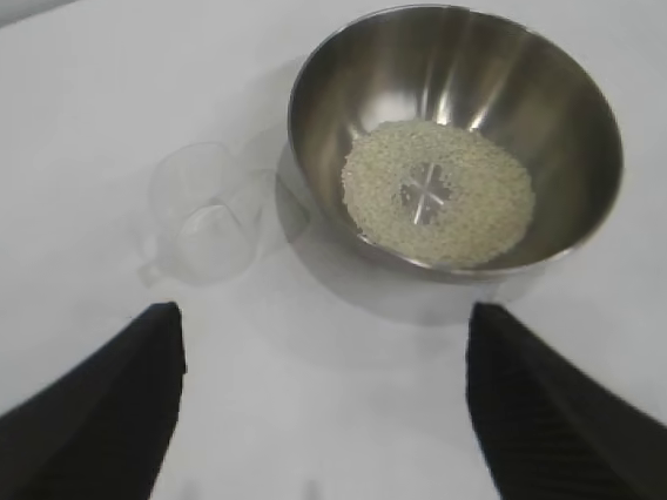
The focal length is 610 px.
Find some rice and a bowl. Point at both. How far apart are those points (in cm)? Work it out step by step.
Rice: at (462, 218), depth ≈ 44.6 cm
Bowl: at (464, 68), depth ≈ 47.1 cm
Offset in the image plane ≈ 11.6 cm
Depth offset = 47.1 - 44.6 = 2.5 cm
Total distance = √(offset in the image plane² + depth offset²) = √(11.6² + 2.5²) = 11.9 cm
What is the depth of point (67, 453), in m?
0.072
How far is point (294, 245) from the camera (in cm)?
43.3
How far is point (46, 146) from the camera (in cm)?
45.9
